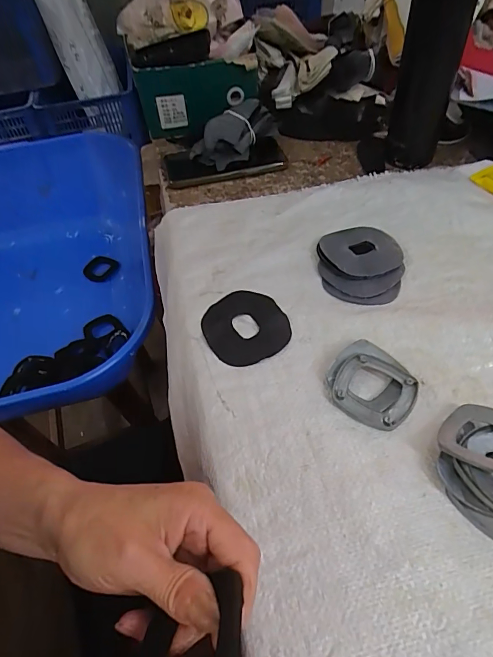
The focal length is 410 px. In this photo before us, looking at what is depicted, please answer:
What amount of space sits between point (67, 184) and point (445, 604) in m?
0.922

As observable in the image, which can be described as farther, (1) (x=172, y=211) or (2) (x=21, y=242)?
(2) (x=21, y=242)

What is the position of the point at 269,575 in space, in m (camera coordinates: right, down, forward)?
(0.014, 0.158, 0.260)

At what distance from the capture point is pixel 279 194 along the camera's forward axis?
0.518 m

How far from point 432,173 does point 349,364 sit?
34.0 centimetres

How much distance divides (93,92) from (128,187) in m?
1.260

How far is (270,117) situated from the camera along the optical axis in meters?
0.594

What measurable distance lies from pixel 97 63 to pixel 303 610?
1.952m

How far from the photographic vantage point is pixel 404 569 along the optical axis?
0.850 feet

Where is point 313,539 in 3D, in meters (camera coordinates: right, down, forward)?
(0.044, 0.140, 0.270)

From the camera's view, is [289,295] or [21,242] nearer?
[289,295]

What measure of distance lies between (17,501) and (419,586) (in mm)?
249

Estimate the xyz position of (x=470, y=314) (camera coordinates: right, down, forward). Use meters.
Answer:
(0.207, -0.013, 0.377)

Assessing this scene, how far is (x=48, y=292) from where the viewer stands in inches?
31.57

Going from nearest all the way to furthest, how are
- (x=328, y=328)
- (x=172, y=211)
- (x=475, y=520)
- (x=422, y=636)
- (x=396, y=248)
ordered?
(x=422, y=636), (x=475, y=520), (x=328, y=328), (x=396, y=248), (x=172, y=211)

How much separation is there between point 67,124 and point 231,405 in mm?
1752

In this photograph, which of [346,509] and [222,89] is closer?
[346,509]

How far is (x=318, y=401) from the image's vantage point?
33.4 centimetres

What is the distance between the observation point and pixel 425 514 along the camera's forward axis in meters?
0.278

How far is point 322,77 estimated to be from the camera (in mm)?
645

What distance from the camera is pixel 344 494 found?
288mm

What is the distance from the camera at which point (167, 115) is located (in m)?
0.598

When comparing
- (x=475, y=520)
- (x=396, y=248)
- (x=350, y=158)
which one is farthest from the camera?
(x=350, y=158)
